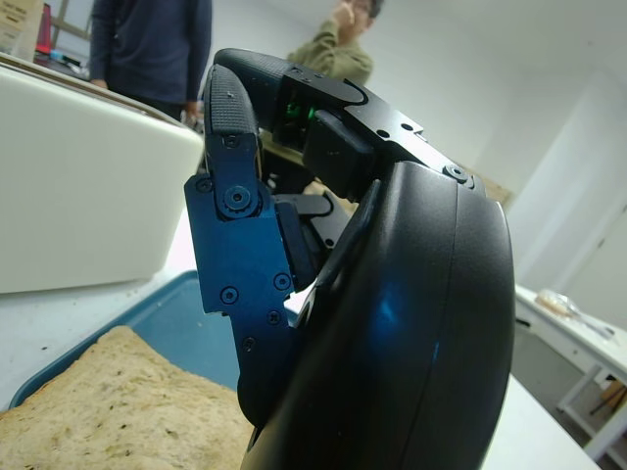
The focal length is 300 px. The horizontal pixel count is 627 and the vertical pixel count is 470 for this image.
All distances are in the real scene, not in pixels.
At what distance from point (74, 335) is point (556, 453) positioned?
1.774 ft

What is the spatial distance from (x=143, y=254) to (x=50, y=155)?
0.122m

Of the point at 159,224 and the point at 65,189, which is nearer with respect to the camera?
the point at 65,189

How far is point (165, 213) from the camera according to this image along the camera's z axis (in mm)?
286

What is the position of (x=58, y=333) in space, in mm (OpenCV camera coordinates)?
(-176, 73, 208)

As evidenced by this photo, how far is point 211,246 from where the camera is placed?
0.077m

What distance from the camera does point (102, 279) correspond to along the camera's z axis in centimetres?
26.6

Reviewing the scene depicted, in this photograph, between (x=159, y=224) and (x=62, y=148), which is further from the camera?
(x=159, y=224)

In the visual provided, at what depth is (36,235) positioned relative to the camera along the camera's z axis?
0.682 ft

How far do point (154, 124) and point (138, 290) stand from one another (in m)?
0.160

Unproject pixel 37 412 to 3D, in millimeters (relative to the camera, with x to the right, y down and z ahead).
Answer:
(-134, 91, 143)

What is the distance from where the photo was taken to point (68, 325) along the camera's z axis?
0.218 meters

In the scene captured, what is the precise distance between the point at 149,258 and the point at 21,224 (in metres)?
0.111

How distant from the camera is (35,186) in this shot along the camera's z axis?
0.635 feet

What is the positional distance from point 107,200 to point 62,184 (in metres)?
0.033

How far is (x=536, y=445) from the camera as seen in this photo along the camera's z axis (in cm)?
35.5

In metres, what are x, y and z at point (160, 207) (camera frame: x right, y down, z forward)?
(-0.136, -0.023, 0.278)

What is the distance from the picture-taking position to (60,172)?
0.658 ft

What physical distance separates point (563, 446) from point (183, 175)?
0.574m

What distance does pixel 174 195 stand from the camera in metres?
0.285
